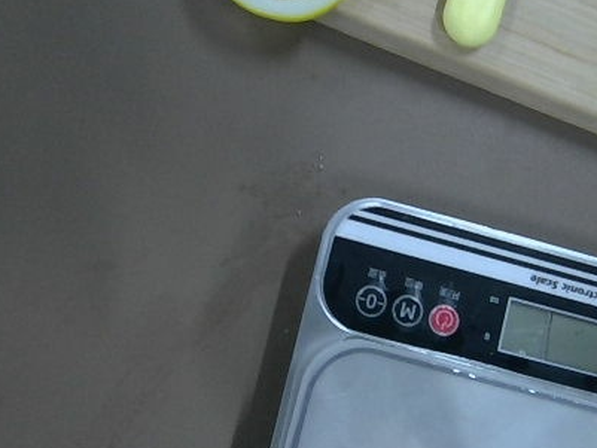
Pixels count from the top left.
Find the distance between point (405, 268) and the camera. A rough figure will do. 10 inches
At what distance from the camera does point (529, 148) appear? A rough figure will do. 12 inches
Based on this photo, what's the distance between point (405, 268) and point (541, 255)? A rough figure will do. 2 inches
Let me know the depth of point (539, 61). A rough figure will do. 11 inches
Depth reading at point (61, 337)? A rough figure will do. 10 inches
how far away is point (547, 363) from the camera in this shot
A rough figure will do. 10 inches
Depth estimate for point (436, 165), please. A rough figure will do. 11 inches
